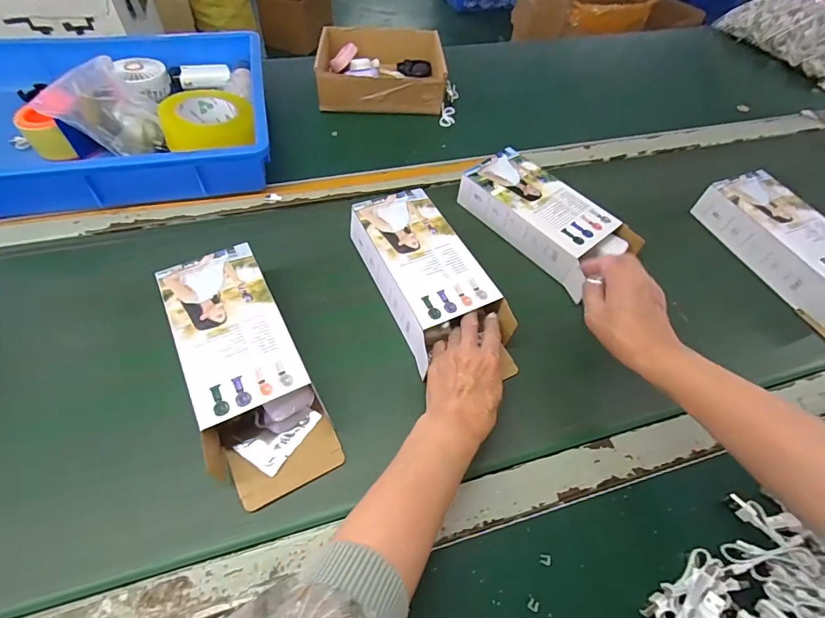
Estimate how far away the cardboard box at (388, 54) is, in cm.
76.0
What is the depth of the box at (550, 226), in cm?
56.3
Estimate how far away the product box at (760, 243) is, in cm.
56.0
